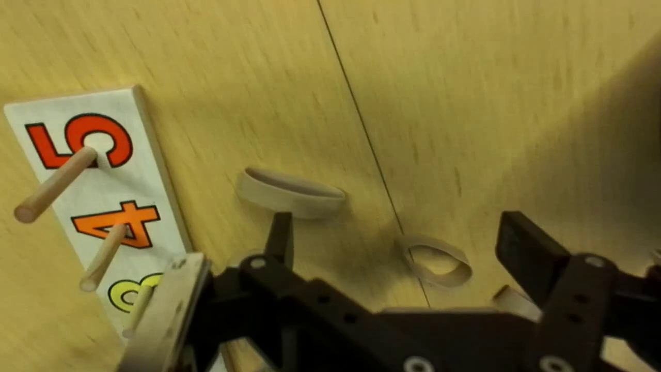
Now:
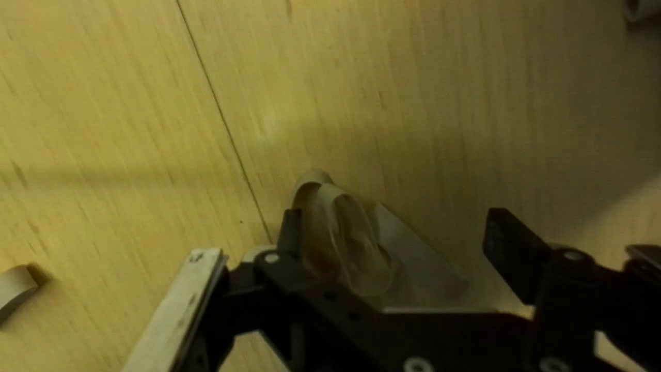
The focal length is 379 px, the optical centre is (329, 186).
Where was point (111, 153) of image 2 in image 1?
hidden
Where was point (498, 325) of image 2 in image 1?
on the gripper
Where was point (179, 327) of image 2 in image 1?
on the gripper
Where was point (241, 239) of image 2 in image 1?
hidden
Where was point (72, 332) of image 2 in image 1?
out of view
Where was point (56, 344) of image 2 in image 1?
out of view
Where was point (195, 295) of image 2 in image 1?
on the gripper
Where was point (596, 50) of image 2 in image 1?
[643, 190]
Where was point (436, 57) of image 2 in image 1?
[547, 208]
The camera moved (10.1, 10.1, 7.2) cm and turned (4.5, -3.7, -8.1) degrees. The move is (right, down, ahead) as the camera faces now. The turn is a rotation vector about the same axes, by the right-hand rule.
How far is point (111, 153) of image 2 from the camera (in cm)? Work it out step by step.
Same point in image 1: hidden, so can't triangulate
Depth by eye: about 16.3 cm
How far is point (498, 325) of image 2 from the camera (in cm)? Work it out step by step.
Same point in image 1: it moves with the camera, so can't triangulate
Depth by eye: about 9.4 cm
